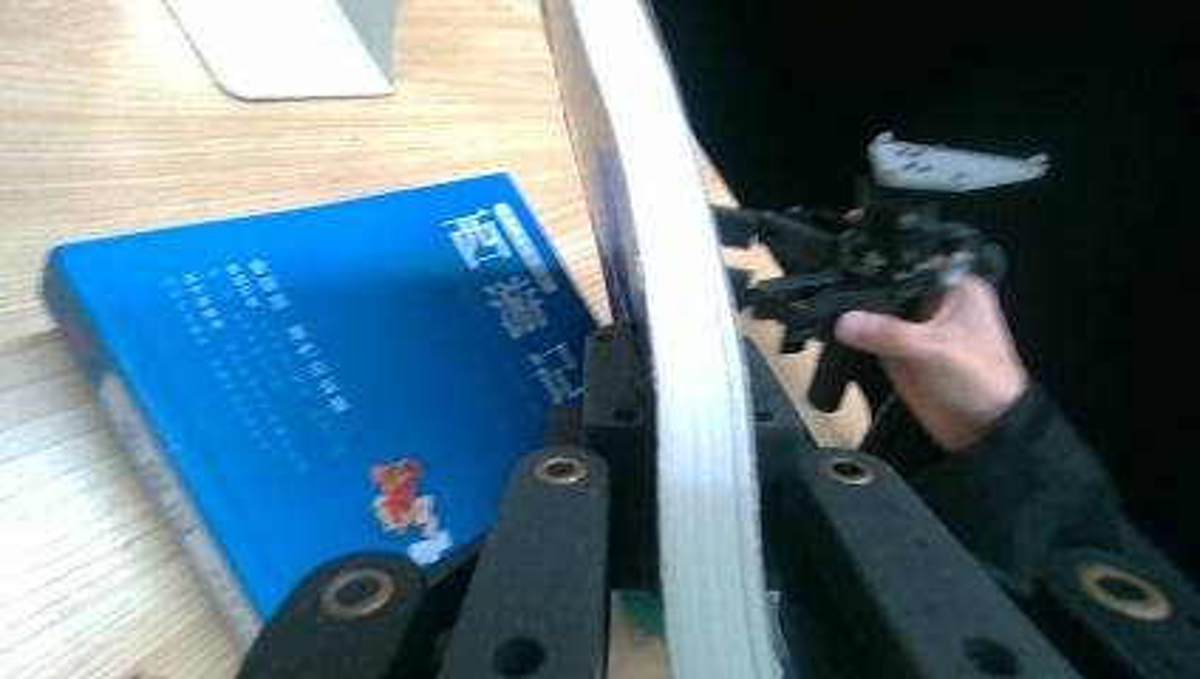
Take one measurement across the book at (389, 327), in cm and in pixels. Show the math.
True size ≈ 17.3 cm
Edges: (133, 465), (547, 243)
Size in the image = sqrt((547 - 133)^2 + (465 - 243)^2) = 470 px
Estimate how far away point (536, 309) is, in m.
0.261
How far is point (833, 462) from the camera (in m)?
0.074
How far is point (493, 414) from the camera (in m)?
0.225
